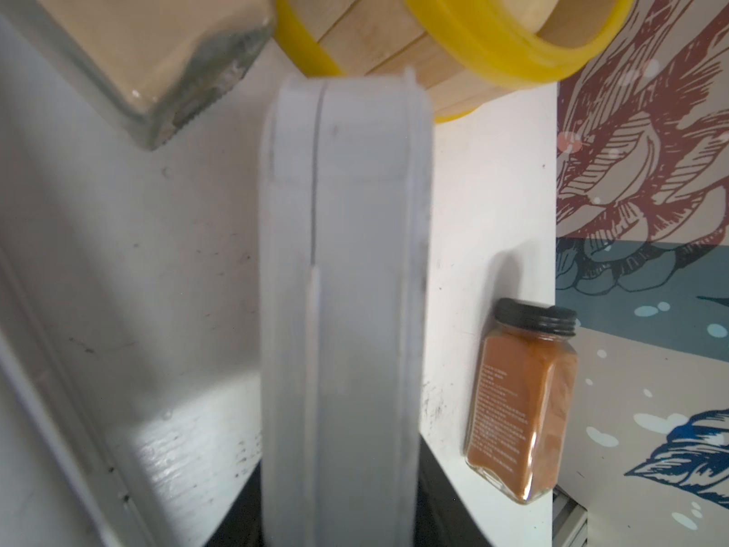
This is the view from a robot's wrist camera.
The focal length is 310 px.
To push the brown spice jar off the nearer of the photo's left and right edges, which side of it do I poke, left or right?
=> Left.
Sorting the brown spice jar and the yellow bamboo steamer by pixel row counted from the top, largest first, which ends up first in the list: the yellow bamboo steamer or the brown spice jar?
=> The brown spice jar.
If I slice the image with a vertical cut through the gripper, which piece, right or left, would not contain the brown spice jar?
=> Left.
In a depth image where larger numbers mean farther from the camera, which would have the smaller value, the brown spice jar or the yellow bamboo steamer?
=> The yellow bamboo steamer.
